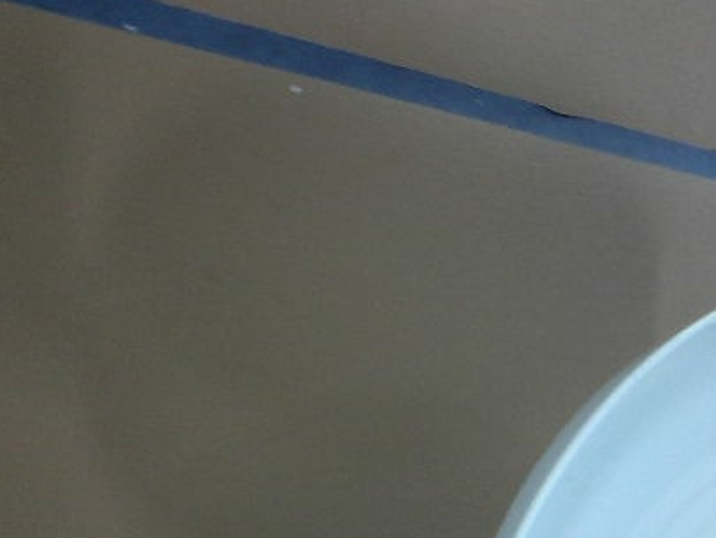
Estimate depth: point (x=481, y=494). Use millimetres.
273 mm
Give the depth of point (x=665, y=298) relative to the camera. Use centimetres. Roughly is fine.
29 cm
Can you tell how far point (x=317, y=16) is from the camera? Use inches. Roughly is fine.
10 in
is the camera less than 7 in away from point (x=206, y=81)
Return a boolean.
false
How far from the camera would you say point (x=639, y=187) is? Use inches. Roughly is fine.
11 in
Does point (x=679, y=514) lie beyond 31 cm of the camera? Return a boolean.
false
